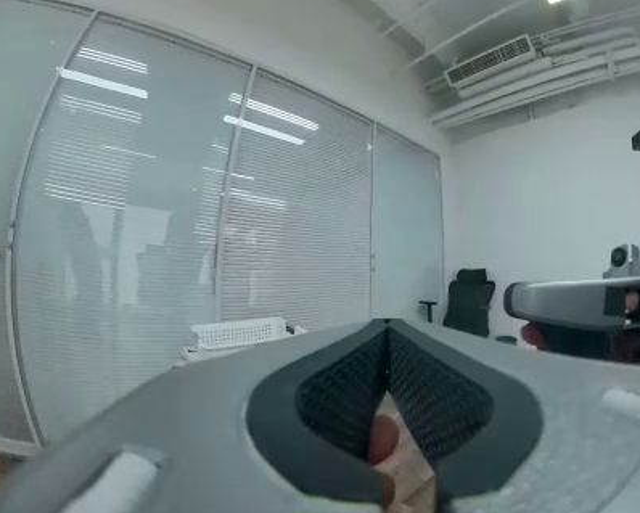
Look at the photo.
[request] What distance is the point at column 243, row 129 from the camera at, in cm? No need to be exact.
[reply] 140 centimetres, roughly.
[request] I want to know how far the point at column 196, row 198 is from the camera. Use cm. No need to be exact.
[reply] That's 131 centimetres.
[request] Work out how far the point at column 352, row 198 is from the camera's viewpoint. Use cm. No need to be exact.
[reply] Somewhere near 184 centimetres.
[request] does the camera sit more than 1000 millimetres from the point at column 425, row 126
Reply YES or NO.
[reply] YES
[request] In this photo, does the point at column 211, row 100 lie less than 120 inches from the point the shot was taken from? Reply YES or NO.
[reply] YES
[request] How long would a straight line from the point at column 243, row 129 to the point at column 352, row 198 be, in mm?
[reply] Roughly 924 millimetres in a straight line.
